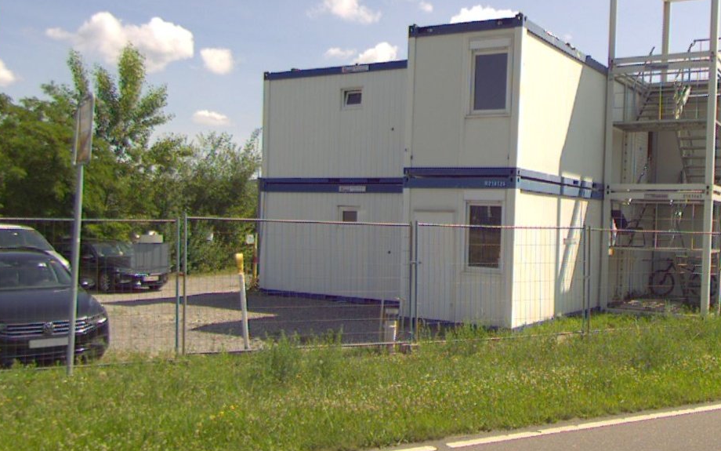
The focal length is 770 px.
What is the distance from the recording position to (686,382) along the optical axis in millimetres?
7402

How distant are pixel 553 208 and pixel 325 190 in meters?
6.15

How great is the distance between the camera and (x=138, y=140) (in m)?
30.6

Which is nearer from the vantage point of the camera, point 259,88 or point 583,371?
point 583,371

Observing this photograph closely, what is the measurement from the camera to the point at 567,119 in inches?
635

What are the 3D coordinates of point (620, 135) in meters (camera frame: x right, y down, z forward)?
(6.53, -2.17, 18.89)

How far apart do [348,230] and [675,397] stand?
12448 millimetres

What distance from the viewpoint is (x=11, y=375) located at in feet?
27.3

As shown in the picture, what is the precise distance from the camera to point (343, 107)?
62.9ft

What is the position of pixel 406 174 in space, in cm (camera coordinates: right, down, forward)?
(92, -95, 1512)

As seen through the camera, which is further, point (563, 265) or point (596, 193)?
point (596, 193)

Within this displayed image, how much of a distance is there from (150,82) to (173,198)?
4309 millimetres

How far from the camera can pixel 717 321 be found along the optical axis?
38.1ft

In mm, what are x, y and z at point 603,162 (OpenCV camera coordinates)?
(5703, -1423, 17687)

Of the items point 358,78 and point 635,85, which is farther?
point 358,78

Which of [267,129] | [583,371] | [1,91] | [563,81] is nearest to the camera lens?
[583,371]

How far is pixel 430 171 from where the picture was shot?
50.5 feet

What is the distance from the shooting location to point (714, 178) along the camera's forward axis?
19224 millimetres

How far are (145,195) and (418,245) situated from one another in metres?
16.9

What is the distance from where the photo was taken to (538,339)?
981 cm

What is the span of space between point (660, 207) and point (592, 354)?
1422 centimetres

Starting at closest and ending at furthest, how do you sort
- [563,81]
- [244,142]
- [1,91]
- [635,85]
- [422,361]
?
[422,361] < [563,81] < [635,85] < [1,91] < [244,142]

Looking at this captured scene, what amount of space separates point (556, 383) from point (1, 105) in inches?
956
